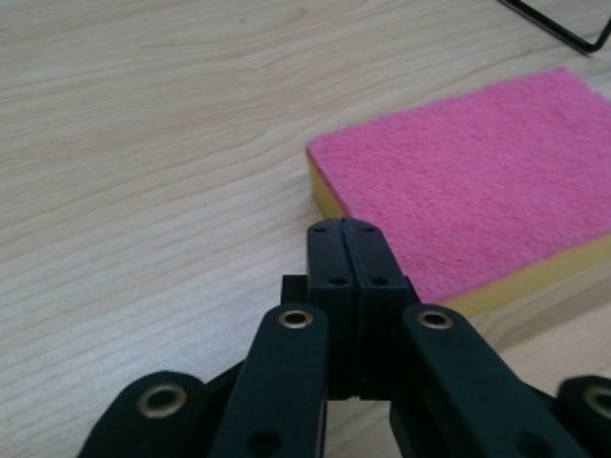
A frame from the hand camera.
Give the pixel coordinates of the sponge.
(x=506, y=166)
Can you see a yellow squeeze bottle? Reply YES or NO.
NO
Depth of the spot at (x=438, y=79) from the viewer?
The spot at (x=438, y=79) sits about 21.0 cm away.
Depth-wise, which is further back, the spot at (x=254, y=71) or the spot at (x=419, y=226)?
My answer is the spot at (x=254, y=71).
